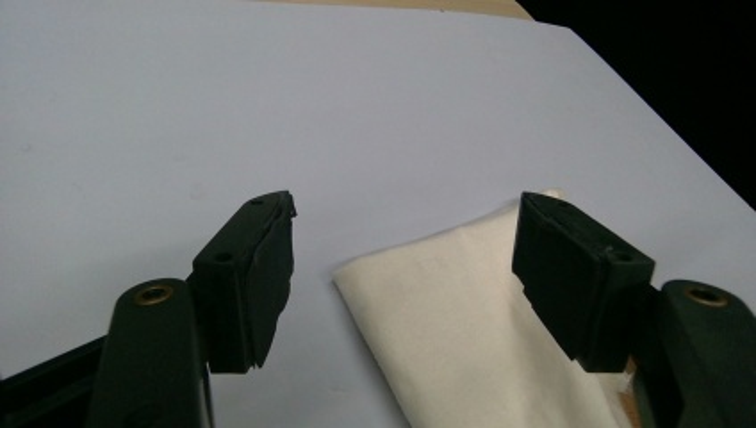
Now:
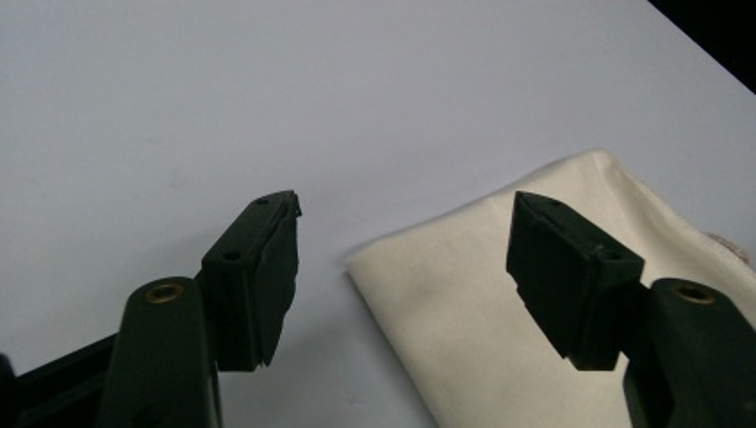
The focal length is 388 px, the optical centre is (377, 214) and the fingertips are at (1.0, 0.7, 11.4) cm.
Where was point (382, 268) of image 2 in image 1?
[362, 281]
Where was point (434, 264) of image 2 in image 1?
[406, 281]
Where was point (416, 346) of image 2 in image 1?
[390, 349]
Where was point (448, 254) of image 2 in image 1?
[417, 273]
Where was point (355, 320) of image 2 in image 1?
[339, 324]
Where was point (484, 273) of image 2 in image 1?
[448, 292]
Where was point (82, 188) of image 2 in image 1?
[113, 194]
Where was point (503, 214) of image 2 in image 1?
[470, 242]
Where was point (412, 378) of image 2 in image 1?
[387, 377]
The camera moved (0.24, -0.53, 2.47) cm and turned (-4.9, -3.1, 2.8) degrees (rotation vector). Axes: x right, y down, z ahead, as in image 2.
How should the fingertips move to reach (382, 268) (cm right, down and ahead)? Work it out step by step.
Same point in image 1: (362, 281)
Lens distortion: small
Corrected for the turn = (362, 281) rotated by (4.9, 3.1, -2.8) degrees = (386, 247)
Parallax in y = 247 − 268 = -21 px
Pixels from centre = 247 − 214 = 33 px
Depth = (focal length × move down − pixels from centre × move ahead) ÷ parallax = (388 × (-0.53) − 33 × 2.47) ÷ (-21) = (-205.64 − 81.51) ÷ (-21) = -287.15 ÷ (-21) = 13.7 cm
Right of the camera = (x − centre x) × depth ÷ focal length = (382 − 377) × 13.7 ÷ 388 = 0.2 cm
Down from the camera = (y − centre y) × depth ÷ focal length = (268 − 214) × 13.7 ÷ 388 = 1.9 cm
Offset = (right, down, depth) − fingertips = (0.2, 1.9, 13.7) − (1.0, 0.7, 11.4) = (-0.8, 1.2, 2.3) cm
Between the fingers? no
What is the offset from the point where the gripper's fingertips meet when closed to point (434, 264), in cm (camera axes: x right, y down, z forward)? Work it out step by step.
Same point in image 1: (406, 281)
Lens distortion: small
Corrected for the turn = (406, 281) rotated by (4.9, 3.1, -2.8) degrees = (429, 246)
Parallax in y = 246 − 264 = -18 px
Pixels from centre = 246 − 214 = 32 px
Depth = (focal length × move down − pixels from centre × move ahead) ÷ parallax = (388 × (-0.53) − 32 × 2.47) ÷ (-18) = (-205.64 − 79.04) ÷ (-18) = -284.68 ÷ (-18) = 15.8 cm
Right of the camera = (x − centre x) × depth ÷ focal length = (434 − 377) × 15.8 ÷ 388 = 2.3 cm
Down from the camera = (y − centre y) × depth ÷ focal length = (264 − 214) × 15.8 ÷ 388 = 2.0 cm
Offset = (right, down, depth) − fingertips = (2.3, 2.0, 15.8) − (1.0, 0.7, 11.4) = (1.3, 1.3, 4.4) cm
Between the fingers? no
